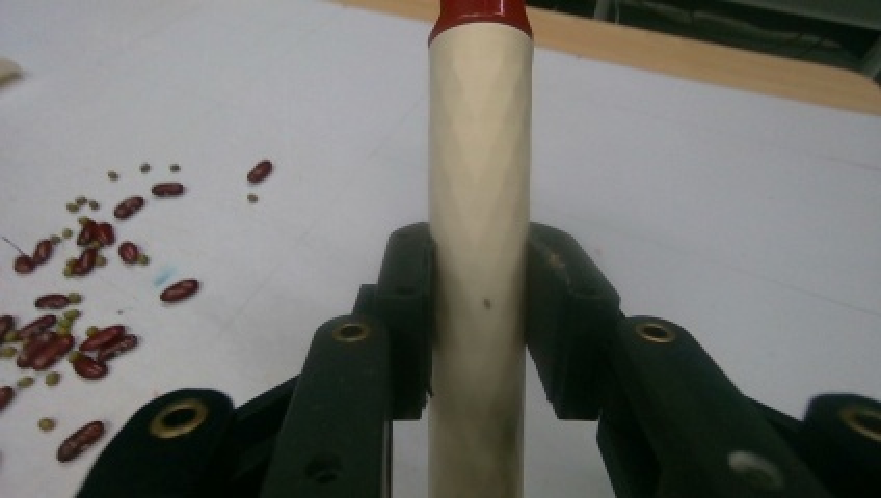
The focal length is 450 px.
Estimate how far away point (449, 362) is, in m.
0.094
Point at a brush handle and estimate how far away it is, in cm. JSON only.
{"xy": [478, 208], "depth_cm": 9.2}
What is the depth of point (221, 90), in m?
0.305
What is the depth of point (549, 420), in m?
0.171
